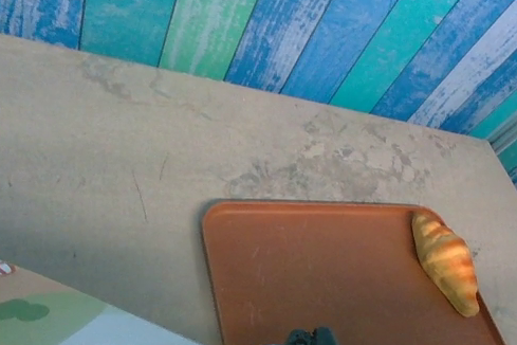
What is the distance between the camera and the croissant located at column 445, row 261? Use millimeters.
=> 537 millimeters
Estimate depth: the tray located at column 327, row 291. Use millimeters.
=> 464 millimeters
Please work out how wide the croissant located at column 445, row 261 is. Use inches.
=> 2.6 inches
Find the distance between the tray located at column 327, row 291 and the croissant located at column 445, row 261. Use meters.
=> 0.175 meters
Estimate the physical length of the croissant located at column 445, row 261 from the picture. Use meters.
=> 0.134 meters
